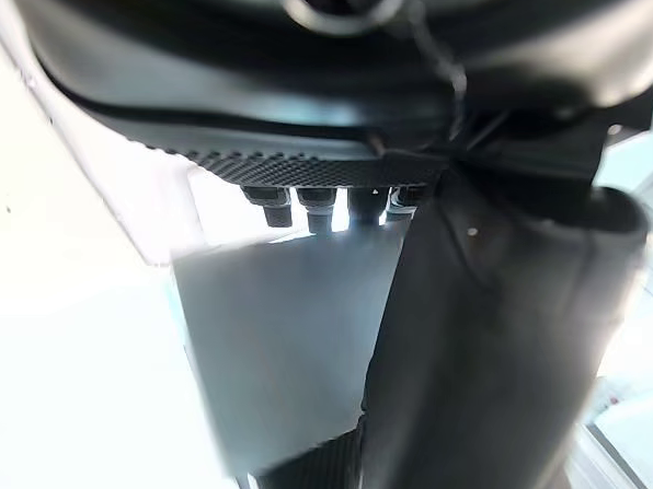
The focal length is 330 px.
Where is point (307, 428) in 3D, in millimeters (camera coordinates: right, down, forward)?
(-5, 53, 91)

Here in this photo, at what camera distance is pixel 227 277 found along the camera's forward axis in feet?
0.384

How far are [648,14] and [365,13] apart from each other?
3.3cm

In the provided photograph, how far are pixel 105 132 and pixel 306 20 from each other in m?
0.647

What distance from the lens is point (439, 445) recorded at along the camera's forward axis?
0.192 feet

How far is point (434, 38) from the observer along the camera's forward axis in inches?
1.83

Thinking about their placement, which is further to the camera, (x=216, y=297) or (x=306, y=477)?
(x=216, y=297)

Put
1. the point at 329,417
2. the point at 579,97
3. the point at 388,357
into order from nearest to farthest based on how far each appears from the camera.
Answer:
1. the point at 579,97
2. the point at 388,357
3. the point at 329,417

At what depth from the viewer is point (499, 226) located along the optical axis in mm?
50

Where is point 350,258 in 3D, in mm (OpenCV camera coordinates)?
(9, 5, 123)

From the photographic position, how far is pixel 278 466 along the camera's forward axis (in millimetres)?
83

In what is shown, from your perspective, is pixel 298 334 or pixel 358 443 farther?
pixel 298 334

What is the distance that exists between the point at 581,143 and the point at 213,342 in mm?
102

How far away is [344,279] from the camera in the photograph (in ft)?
0.394

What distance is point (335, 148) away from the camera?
61 mm

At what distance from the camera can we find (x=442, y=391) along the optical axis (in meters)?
0.058

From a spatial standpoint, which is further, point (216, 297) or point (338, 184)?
point (216, 297)

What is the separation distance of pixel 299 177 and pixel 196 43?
0.113 feet

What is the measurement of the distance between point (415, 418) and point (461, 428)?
0.010 meters

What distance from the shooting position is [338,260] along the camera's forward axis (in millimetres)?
122

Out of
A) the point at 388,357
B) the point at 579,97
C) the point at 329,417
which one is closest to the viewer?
the point at 579,97

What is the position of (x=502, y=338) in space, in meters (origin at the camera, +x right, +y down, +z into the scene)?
(0.029, 0.015, 0.051)

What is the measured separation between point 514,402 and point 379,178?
0.050 metres
